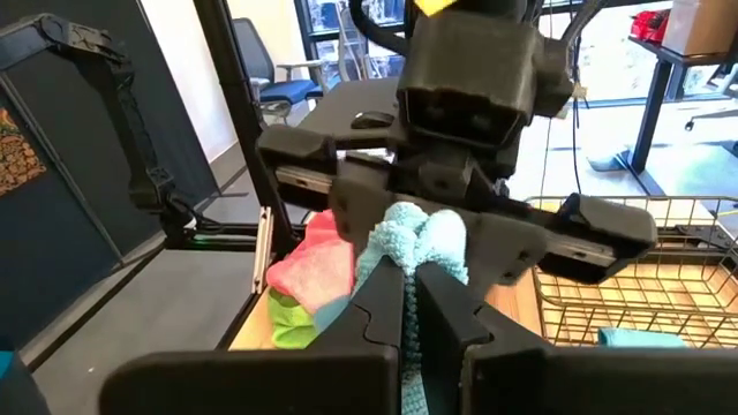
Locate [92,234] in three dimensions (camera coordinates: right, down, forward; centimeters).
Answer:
(-155.6, 15.0, 203.0)

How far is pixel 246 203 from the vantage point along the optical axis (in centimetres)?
273.8

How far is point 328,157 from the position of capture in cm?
18.0

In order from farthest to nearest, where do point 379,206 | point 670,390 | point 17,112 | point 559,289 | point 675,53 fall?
point 675,53 → point 17,112 → point 559,289 → point 379,206 → point 670,390

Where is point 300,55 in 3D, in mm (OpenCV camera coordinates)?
(-712, -1422, 3498)

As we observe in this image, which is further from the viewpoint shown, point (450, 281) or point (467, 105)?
point (467, 105)

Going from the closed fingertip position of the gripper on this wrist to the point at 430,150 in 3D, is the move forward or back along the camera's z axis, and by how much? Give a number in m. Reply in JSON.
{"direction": "forward", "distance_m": 0.068}

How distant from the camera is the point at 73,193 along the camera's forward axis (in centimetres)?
191.6

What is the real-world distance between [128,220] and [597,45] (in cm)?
367.3

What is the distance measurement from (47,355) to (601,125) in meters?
3.873

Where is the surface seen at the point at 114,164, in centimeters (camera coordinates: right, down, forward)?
(-149.7, -24.6, 211.9)

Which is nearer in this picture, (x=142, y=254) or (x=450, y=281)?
(x=450, y=281)

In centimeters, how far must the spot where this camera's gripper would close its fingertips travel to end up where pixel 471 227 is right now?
5.9

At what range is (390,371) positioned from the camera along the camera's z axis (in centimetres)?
3.5

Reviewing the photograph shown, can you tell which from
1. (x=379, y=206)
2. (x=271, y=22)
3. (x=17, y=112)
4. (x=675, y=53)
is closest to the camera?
(x=379, y=206)

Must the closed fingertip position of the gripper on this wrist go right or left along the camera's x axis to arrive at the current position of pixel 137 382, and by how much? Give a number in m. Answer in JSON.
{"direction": "left", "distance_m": 0.033}

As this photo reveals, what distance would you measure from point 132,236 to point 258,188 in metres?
2.062

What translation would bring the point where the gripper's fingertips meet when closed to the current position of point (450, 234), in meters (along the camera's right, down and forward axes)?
(0.011, -0.010, 0.002)

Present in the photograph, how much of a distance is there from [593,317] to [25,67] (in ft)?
7.730

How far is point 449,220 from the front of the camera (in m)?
0.115

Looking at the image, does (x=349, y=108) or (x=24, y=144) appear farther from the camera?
(x=24, y=144)

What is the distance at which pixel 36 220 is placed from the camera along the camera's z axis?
5.769ft

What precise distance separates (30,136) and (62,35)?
1.674 meters

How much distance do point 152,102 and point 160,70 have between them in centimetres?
20.9

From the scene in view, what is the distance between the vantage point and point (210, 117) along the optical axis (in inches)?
125.60

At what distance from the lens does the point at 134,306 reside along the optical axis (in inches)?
76.89

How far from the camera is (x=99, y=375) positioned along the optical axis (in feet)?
5.272
